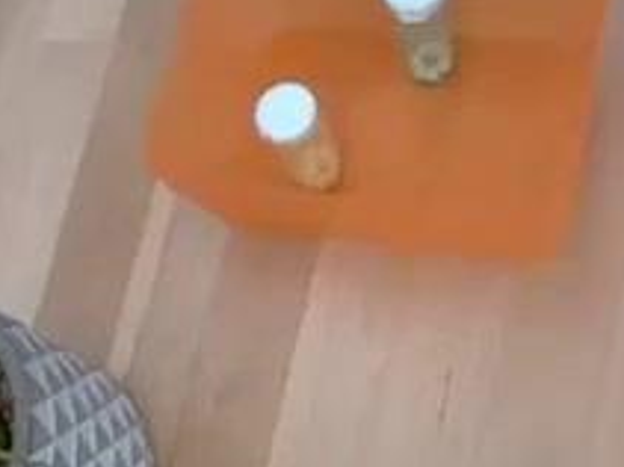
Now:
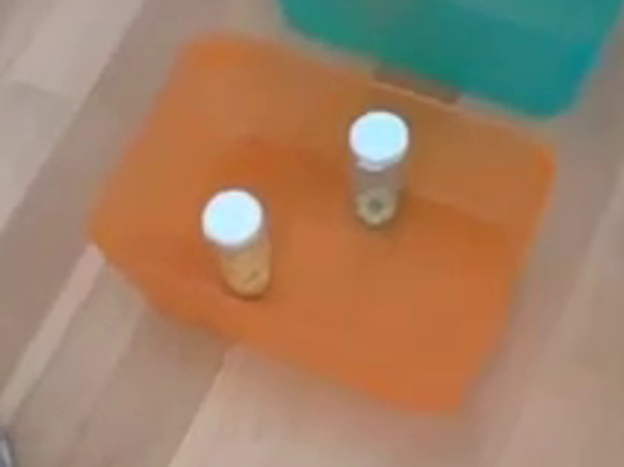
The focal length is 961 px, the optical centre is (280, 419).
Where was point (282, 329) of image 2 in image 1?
[363, 211]
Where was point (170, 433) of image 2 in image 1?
[280, 345]
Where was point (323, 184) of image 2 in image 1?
[371, 52]
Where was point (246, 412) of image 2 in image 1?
[350, 305]
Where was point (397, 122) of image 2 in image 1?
out of view
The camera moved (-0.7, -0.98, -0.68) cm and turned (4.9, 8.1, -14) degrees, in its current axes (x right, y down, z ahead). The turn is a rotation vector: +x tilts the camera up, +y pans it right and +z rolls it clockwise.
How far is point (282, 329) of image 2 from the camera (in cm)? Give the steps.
Match in image 1: (363, 211)
Lens distortion: small
Corrected for the turn = (363, 211) rotated by (-4.9, -8.1, 14) degrees = (265, 305)
Parallax in y = 305 − 329 = -24 px
Pixels from centre = 305 − 419 = -114 px
Depth = (focal length × move down − pixels from centre × move ahead) / parallax = (961 × (-0.98) − (-114) × (-0.68)) / (-24) = (-941.78 − 77.52) / (-24) = -1019.3 / (-24) = 42.5 cm
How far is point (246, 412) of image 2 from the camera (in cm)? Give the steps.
Match in image 1: (350, 305)
Lens distortion: small
Corrected for the turn = (350, 305) rotated by (-4.9, -8.1, 14) degrees = (231, 391)
Parallax in y = 391 − 412 = -21 px
Pixels from centre = 391 − 419 = -28 px
Depth = (focal length × move down − pixels from centre × move ahead) / parallax = (961 × (-0.98) − (-28) × (-0.68)) / (-21) = (-941.78 − 19.04) / (-21) = -960.82 / (-21) = 45.8 cm
